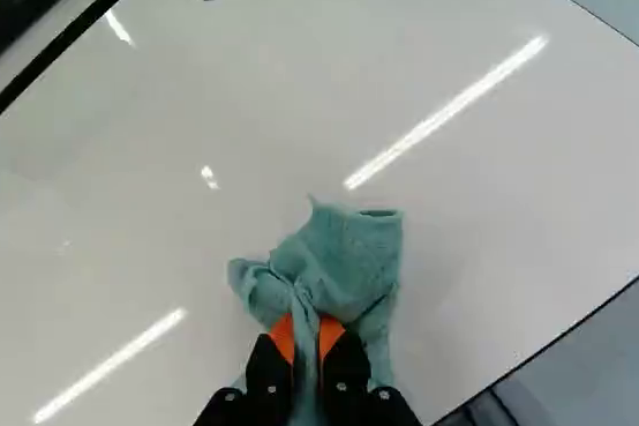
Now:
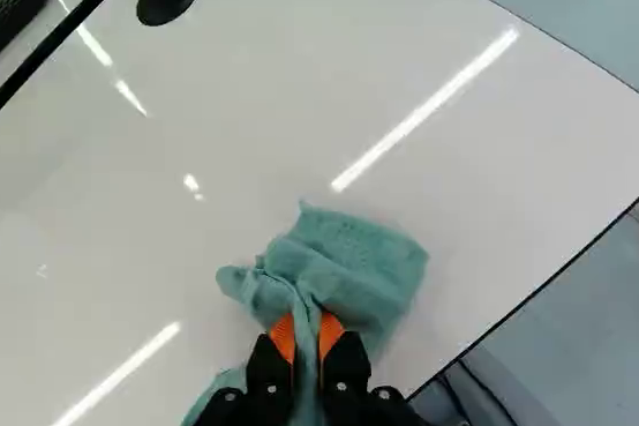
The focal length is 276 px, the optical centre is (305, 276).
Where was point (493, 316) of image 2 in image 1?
[562, 323]
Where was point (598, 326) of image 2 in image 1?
[615, 342]
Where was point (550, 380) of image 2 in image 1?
[563, 393]
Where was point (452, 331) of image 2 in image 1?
[518, 336]
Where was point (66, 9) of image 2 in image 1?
out of view
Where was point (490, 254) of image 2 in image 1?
[563, 258]
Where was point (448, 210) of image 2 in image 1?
[519, 210]
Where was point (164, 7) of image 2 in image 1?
out of view
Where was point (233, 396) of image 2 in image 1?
on the gripper
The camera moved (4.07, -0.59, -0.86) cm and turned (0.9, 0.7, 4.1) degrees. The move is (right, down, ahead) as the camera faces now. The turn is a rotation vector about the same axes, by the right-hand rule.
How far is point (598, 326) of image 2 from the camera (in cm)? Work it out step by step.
In image 1: (615, 342)
Lens distortion: too large to triangulate
Depth ≈ 80.2 cm
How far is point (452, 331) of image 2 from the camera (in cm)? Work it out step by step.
In image 1: (518, 336)
Lens distortion: small
Without the rotation = (518, 336) rotated by (-0.9, -0.7, -4.1) degrees = (517, 325)
Parallax in x = 517 − 452 = 65 px
Pixels from centre = 517 − 305 = 212 px
Depth = (focal length × move right − pixels from centre × move ahead) ÷ parallax = (276 × 4.07 − 212 × (-0.86)) ÷ 65 = (1123.32 − (-182.32)) ÷ 65 = 1305.64 ÷ 65 = 20.1 cm
